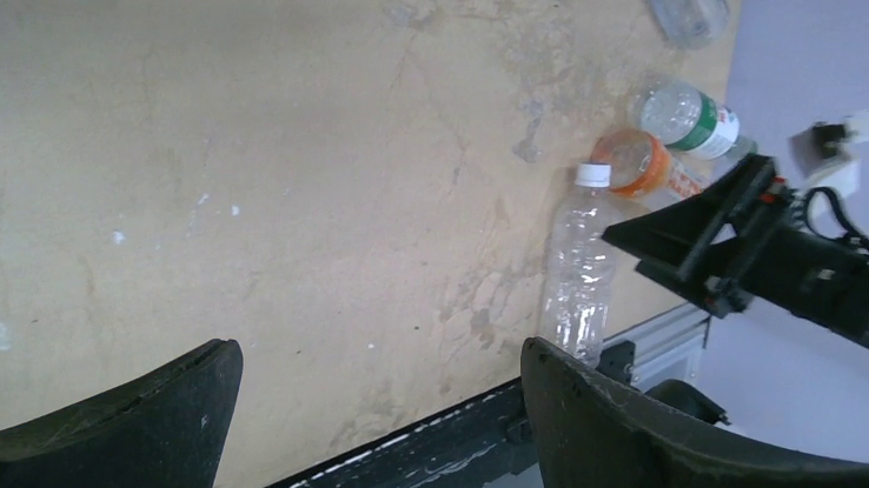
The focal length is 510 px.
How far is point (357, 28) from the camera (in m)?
0.351
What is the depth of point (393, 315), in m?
0.438
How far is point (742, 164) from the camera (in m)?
0.353
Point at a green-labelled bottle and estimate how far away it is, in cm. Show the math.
Pixel: (694, 118)
Edges: (678, 149), (713, 97)
Apparent size = √((713 − 678)² + (149 − 97)²) = 63 px
Physical size ≈ 6.0 cm
Depth = focal length × physical size ÷ apparent size = 510 × 6.0 ÷ 63 = 48.6 cm
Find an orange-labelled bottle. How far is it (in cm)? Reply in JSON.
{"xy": [641, 165], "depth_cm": 48.2}
